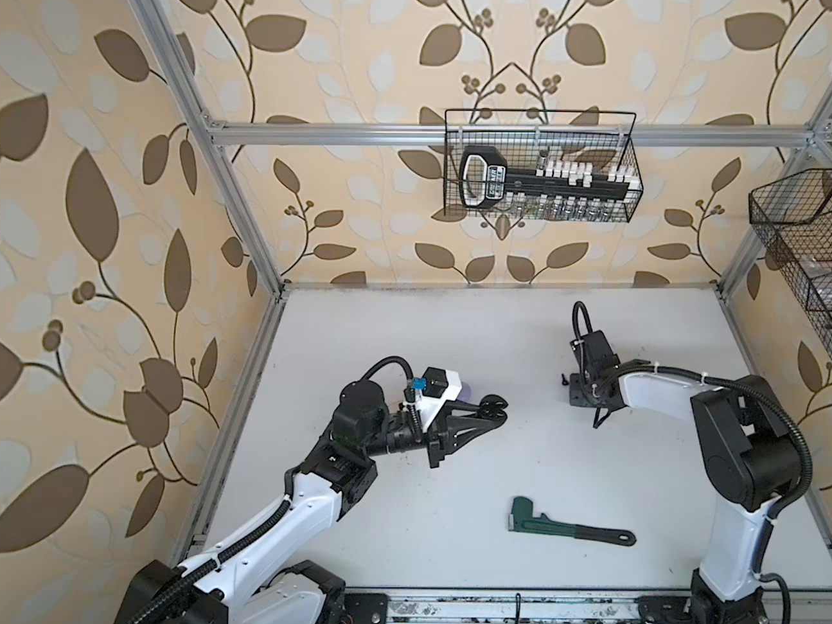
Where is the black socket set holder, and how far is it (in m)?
(487, 178), 0.847 m
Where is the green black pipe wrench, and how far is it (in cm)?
(523, 517), 84.7 cm
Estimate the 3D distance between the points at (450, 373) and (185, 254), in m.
0.624
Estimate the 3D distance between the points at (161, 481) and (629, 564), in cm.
83.3
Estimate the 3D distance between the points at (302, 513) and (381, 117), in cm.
74.2
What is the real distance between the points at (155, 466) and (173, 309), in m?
0.278
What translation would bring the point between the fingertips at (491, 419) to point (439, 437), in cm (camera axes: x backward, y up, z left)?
6.3, -1.3, 7.4
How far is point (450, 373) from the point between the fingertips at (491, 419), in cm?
12.2
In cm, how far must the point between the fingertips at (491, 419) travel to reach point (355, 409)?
21.1
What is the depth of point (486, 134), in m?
0.913
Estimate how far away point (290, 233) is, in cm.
113.9
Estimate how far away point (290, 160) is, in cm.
99.8
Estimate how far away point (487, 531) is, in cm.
83.5
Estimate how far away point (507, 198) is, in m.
0.880
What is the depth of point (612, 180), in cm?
84.0
